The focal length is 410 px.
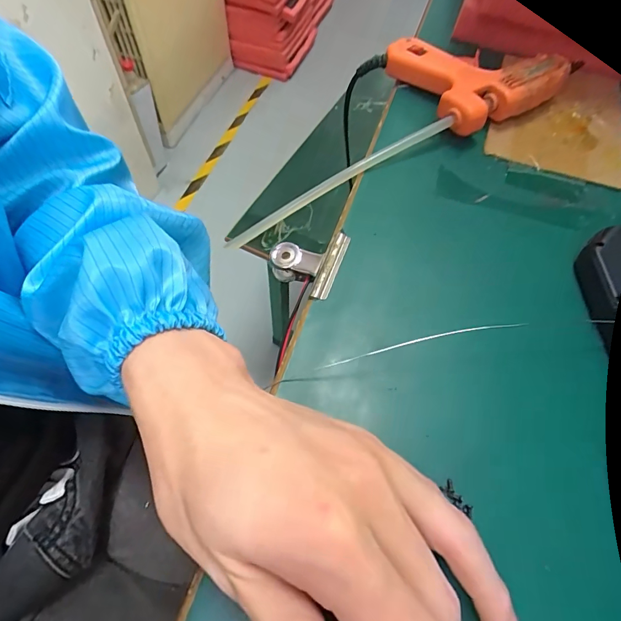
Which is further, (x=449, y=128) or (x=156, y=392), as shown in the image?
(x=449, y=128)

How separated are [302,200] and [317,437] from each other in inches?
7.31

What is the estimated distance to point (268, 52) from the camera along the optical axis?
1607 millimetres

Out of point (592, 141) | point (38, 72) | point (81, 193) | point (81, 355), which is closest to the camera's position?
point (81, 355)

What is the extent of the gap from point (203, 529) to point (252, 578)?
23 millimetres

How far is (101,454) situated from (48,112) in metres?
0.237

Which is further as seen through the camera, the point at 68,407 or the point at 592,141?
the point at 592,141

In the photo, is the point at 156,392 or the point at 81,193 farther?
the point at 81,193

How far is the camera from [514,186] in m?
0.299

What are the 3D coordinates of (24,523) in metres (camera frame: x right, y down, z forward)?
(-0.200, 0.149, 0.290)

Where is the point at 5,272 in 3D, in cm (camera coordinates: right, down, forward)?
(-17.4, -2.2, 23.6)

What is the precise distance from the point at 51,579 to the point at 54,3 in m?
1.018

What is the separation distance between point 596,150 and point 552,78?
0.065 m

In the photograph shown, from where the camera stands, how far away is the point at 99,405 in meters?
0.300

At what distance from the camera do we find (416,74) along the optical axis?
0.337m

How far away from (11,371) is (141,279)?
0.408 ft

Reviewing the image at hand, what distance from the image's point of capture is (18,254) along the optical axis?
0.784 ft

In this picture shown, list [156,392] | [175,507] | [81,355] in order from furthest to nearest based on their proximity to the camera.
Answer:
[81,355]
[156,392]
[175,507]

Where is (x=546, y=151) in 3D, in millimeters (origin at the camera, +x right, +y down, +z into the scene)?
(181, -122, 318)

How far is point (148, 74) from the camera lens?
1.209m

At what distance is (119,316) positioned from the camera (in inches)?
7.42

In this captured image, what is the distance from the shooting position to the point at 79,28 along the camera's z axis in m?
0.840

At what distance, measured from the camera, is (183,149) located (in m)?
1.426
